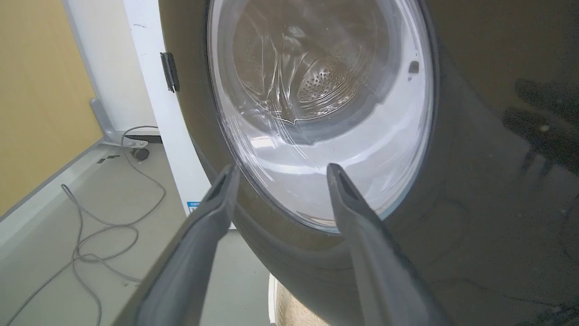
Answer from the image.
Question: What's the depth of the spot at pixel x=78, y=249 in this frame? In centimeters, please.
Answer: The spot at pixel x=78, y=249 sits 60.4 centimeters from the camera.

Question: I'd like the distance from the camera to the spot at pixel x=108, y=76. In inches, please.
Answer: Along the camera's viewing axis, the spot at pixel x=108, y=76 is 34.8 inches out.

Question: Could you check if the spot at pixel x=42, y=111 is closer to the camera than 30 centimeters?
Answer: nope

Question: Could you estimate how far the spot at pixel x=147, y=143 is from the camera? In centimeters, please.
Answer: The range from the camera to the spot at pixel x=147, y=143 is 98.9 centimeters.

